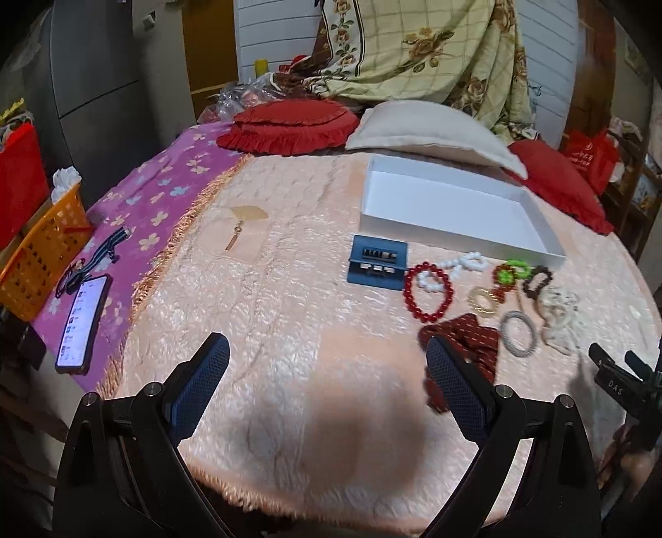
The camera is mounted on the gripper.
### Please report the distance between the lens and pixel (213, 180). Use millimetres. A rough figure will do.
459

### Please report the distance between the lens and pixel (393, 109). Use millimetres. A rough figure will do.
515

### Please report the distance between the lens and pixel (259, 482). Use millimetres. A rough figure will do.
140

### Please report the distance between the lens and pixel (214, 117). Use millimetres. A rough figure will do.
781

### Please report the distance between the lens and pixel (259, 295). Use millimetres. A rough figure will do.
264

### Please report the distance between the lens and pixel (138, 140). Use millimetres. A rough figure will do.
1036

